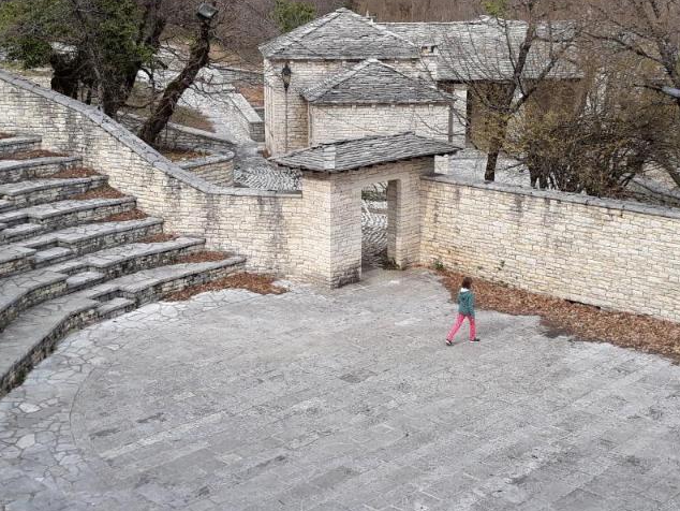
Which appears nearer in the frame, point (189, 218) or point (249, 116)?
point (189, 218)

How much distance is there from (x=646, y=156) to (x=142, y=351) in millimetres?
10436

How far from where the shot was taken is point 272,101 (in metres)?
24.1

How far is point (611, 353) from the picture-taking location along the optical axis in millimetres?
11141

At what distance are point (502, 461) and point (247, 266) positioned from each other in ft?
21.9

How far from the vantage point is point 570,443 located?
8.67 m

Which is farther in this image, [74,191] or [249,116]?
[249,116]

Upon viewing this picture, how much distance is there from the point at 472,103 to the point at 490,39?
110 inches

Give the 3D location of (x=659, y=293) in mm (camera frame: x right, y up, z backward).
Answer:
(4431, -519, -12244)

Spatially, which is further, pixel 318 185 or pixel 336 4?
pixel 336 4

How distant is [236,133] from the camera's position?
1083 inches

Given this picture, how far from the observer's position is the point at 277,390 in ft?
32.0

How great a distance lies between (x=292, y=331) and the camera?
11.6 m

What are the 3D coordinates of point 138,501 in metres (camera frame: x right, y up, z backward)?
(-1.66, -2.02, -7.46)

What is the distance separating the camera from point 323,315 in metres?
12.3

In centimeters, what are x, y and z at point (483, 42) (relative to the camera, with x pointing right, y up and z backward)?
(435, 648, -2635)

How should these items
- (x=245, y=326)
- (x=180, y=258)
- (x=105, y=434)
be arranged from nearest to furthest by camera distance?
(x=105, y=434), (x=245, y=326), (x=180, y=258)

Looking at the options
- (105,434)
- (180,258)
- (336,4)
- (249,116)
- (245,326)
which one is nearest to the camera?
(105,434)

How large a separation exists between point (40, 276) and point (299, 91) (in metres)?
11.6

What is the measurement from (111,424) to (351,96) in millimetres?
12744

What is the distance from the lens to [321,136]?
66.8 feet

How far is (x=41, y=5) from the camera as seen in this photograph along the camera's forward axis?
16763 millimetres

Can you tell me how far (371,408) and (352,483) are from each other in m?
1.58
